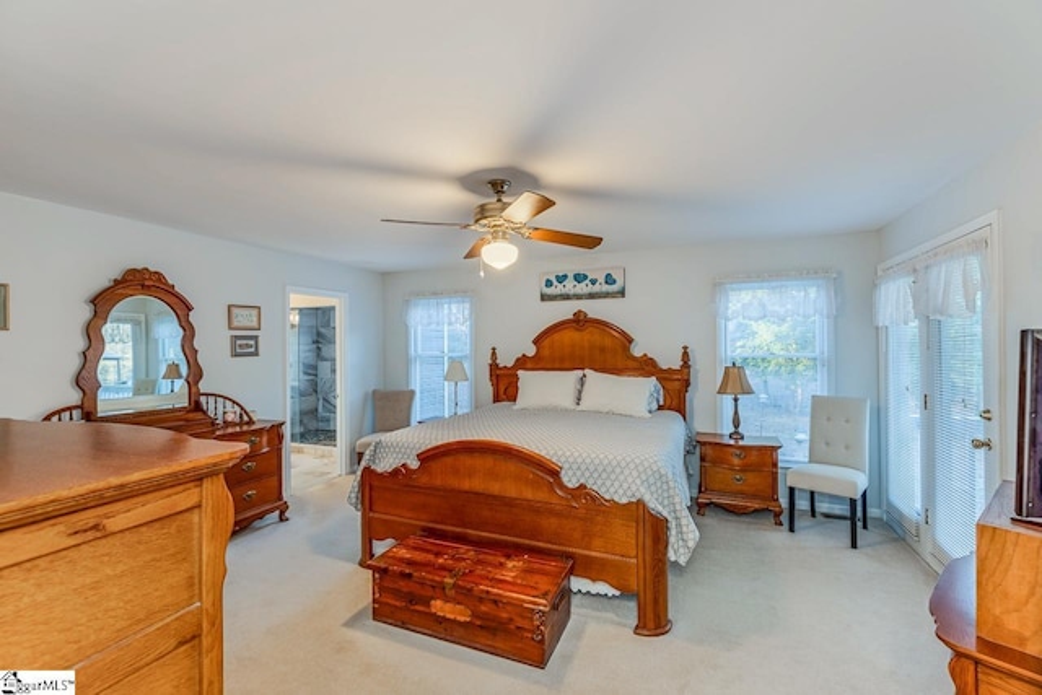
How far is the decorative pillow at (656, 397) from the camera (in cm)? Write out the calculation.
Endpoints: (657, 378), (652, 413)
Actual size ≈ 32.6 cm
Apparent size = √((657 - 652)² + (413 - 378)²) = 35 px
Focal length ≈ 470 px
Distance from the camera = focal length × actual size / apparent size = 470 × 32.6 / 35 = 437.8 cm
